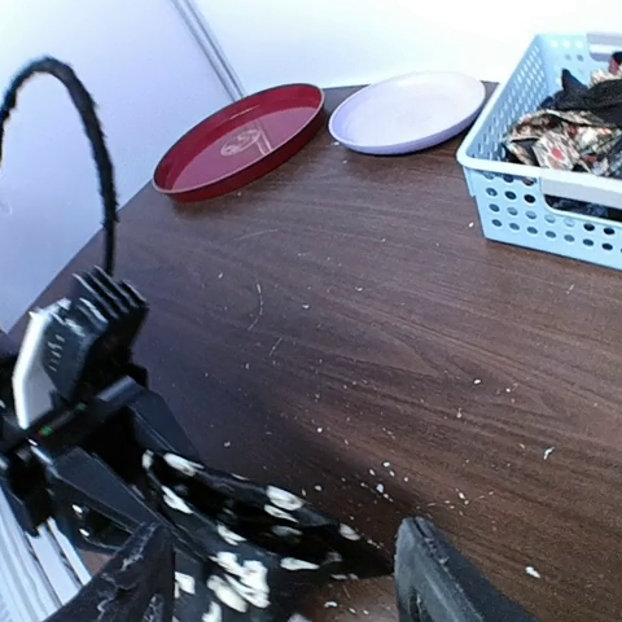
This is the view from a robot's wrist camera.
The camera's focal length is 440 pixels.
Work out how the tool tip must move in its own frame to touch the basket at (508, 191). A rough figure will do. Right: 161 mm, then up: 54 mm, then forward: 221 mm.
